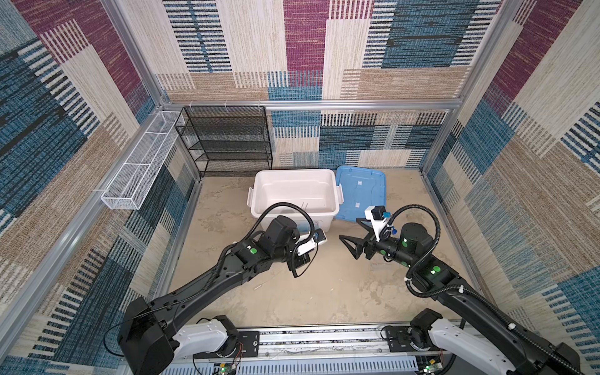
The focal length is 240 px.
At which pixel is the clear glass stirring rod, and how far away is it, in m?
(260, 286), 0.861 m
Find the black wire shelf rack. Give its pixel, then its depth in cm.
(219, 139), 111.7 cm
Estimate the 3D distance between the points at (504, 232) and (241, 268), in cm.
85.2
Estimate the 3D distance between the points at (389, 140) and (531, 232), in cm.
64.8
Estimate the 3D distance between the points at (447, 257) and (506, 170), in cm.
37.5
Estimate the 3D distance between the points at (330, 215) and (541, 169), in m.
0.619
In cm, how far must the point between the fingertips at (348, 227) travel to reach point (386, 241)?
12.6
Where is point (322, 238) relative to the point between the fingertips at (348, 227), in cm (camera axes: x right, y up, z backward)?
-8.7, -1.8, 8.9
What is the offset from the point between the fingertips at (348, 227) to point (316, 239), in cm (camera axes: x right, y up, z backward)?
-10.2, -1.9, 8.8
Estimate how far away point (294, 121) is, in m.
1.065
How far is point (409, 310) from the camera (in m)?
0.810
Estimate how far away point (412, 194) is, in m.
1.145
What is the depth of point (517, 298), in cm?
74.5
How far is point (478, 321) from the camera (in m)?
0.481
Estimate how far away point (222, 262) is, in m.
0.509
